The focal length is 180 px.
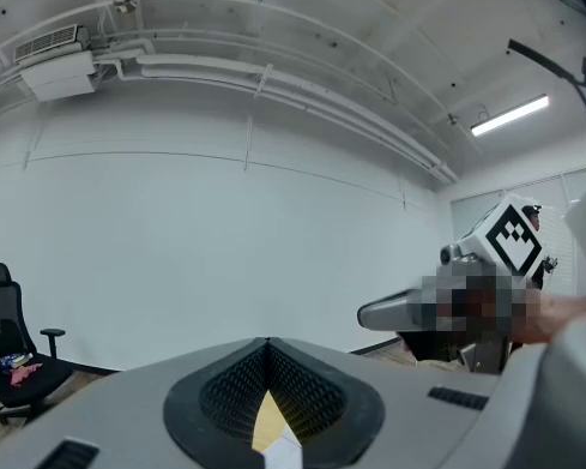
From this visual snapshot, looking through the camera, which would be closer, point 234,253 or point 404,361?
point 234,253

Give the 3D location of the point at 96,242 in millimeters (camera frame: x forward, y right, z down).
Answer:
(1027, -1676, 24)

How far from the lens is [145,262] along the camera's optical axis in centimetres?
120.9

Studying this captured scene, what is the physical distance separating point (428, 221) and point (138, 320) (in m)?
4.429

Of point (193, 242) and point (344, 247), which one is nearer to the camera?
point (193, 242)

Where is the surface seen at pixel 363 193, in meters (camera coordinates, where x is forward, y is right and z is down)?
(2.376, 0.940, -0.546)

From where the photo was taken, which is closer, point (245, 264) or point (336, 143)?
point (245, 264)

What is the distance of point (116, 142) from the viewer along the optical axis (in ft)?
3.964

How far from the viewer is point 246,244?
5.286ft

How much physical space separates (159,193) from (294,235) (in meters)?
1.336

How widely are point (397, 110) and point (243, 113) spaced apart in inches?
93.97

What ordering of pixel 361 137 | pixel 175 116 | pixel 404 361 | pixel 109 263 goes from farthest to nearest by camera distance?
1. pixel 361 137
2. pixel 404 361
3. pixel 175 116
4. pixel 109 263

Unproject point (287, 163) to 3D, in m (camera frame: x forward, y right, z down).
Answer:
(1.942, -0.054, -0.775)

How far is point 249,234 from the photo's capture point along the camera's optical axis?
5.382ft

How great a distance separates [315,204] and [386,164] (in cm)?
166.9

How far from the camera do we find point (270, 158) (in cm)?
186.7

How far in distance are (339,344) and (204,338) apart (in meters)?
1.517

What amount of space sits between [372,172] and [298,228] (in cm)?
153.7

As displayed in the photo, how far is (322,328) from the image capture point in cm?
182.9

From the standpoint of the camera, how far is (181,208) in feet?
4.636

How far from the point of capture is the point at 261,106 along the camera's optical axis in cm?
196.2

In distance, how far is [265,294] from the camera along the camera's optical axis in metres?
1.615

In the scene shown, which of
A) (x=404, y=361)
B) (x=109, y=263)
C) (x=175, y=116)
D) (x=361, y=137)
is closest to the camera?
(x=109, y=263)
